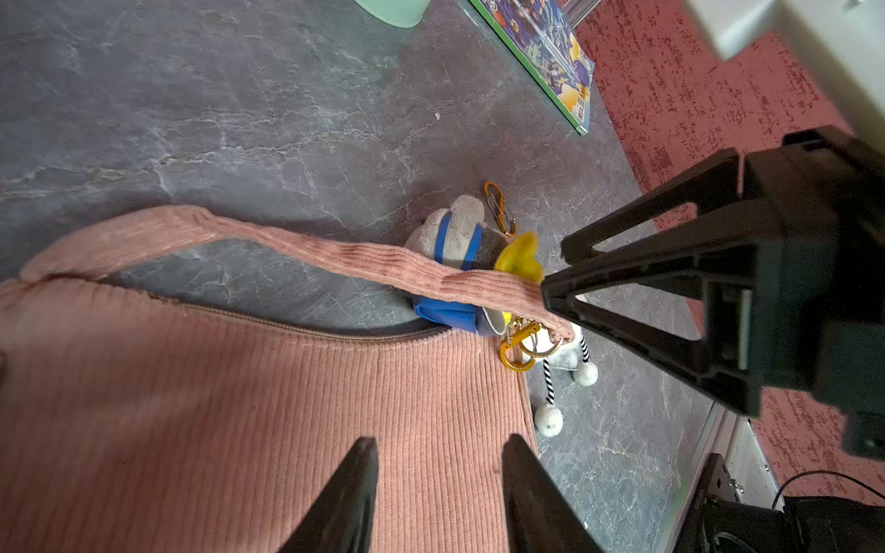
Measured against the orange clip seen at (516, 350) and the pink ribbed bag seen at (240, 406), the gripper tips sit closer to the pink ribbed bag.
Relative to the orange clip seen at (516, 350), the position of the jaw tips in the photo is lower.
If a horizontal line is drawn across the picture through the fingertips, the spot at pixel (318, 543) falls below it.
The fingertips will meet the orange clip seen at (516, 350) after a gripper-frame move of 5.5 cm right, 5.6 cm down and 11.1 cm forward.
